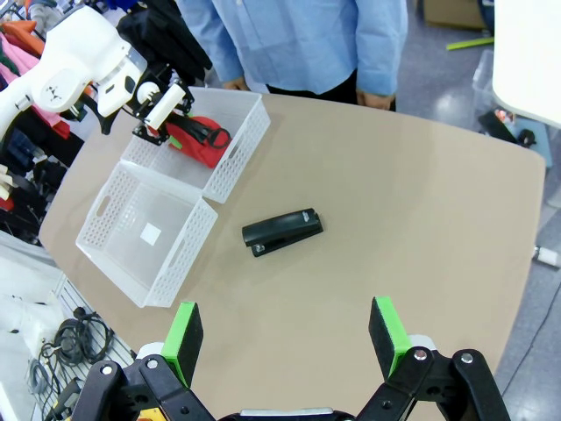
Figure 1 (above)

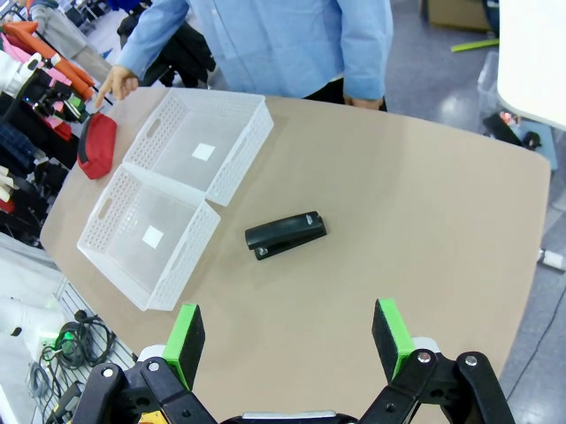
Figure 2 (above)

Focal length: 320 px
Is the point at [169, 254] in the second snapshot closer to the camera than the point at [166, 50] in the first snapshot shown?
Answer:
Yes
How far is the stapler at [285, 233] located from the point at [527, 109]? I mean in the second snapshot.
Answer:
Around 19 inches
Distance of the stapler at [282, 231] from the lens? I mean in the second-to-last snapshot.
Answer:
Around 18 inches
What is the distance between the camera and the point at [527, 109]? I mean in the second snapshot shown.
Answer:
Around 17 inches
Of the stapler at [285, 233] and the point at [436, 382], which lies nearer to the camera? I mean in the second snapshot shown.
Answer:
The point at [436, 382]
